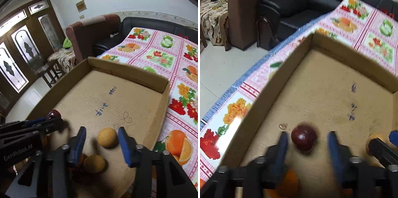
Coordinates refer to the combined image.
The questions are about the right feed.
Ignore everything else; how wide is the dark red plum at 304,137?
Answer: around 2.7 cm
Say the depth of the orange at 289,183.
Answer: around 10.6 cm
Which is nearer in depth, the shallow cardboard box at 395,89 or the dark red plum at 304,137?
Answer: the dark red plum
